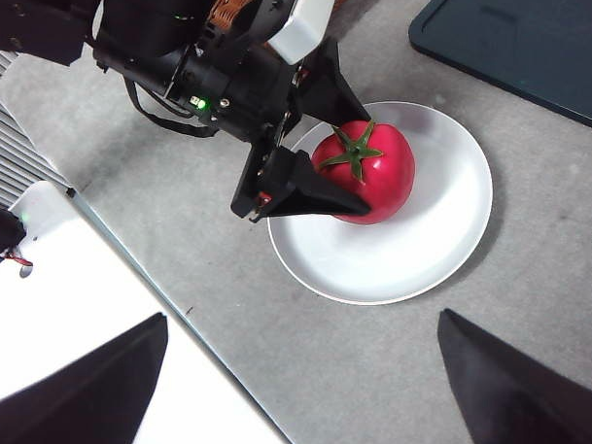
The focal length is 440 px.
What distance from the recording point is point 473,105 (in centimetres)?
38.0

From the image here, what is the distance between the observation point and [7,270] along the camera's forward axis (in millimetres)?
503

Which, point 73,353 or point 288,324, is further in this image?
point 73,353

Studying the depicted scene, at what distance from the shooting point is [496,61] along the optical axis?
0.384 metres

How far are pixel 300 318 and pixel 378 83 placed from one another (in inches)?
9.36

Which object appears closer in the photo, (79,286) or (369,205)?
(369,205)

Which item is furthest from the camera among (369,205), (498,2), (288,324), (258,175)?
(498,2)

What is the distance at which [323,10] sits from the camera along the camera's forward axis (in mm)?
211

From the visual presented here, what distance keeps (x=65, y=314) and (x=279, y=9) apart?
0.382 metres

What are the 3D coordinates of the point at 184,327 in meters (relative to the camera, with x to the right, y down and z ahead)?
(-0.101, 0.096, 0.398)

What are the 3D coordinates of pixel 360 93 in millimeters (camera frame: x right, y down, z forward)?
(63, -126, 429)

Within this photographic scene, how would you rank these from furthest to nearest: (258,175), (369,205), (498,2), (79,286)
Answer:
(79,286) → (498,2) → (369,205) → (258,175)

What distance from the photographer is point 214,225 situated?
42.9 centimetres

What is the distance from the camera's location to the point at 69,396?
80 mm

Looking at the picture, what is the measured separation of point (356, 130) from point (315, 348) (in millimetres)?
171

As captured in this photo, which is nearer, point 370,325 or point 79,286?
point 370,325

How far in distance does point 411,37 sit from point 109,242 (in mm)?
374

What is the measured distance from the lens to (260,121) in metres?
0.274

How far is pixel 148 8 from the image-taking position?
8.82 inches

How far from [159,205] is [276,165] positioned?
9.26 inches

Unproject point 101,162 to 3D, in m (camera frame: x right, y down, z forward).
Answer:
(-0.230, -0.070, 0.524)

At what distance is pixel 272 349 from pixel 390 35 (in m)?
0.327

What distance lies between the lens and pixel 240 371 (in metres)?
0.361
